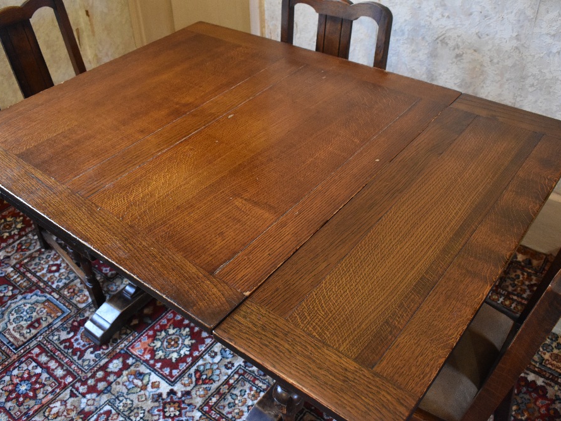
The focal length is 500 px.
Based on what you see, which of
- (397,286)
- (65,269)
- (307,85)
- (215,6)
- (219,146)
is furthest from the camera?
(215,6)

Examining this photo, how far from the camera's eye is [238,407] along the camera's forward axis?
164 centimetres

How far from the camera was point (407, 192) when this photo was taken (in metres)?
1.28

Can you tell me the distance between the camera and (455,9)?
211 centimetres

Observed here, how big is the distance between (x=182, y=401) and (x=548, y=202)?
5.67ft

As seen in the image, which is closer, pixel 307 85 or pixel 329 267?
pixel 329 267

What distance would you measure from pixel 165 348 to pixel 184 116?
0.85 meters

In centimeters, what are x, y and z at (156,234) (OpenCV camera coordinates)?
(-29, 6, 115)

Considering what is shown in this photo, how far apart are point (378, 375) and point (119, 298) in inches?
48.9

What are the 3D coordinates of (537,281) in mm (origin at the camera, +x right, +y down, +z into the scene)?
(1076, 296, 2108)

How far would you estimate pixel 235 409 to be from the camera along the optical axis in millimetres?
1634

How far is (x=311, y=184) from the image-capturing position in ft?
4.23

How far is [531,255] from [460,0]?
1.15 m

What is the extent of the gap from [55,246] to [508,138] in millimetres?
1679

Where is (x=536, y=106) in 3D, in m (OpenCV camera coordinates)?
(1.06, -0.43, 2.09)

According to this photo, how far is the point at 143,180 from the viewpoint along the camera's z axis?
130 centimetres

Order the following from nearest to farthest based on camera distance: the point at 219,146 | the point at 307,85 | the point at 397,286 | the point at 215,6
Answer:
the point at 397,286
the point at 219,146
the point at 307,85
the point at 215,6

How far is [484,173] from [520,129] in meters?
0.29

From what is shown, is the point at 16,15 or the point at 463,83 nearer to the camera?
the point at 16,15

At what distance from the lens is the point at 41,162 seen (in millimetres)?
1368

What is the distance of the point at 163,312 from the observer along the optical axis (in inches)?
76.6

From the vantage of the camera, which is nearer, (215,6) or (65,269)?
(65,269)

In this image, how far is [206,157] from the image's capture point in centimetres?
138
